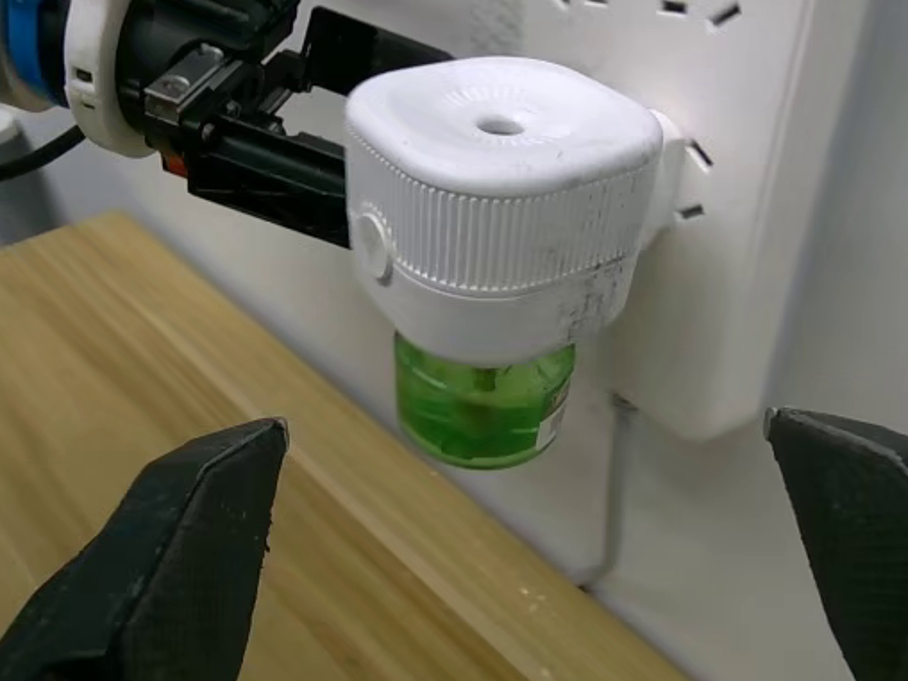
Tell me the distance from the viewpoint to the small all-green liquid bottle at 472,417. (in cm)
16.5 cm or so.
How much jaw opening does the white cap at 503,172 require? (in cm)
Approximately 6.1 cm.
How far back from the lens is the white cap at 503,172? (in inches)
Looks like 4.6 in.
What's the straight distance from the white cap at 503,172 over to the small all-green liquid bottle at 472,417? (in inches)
Straight line: 2.6 in.
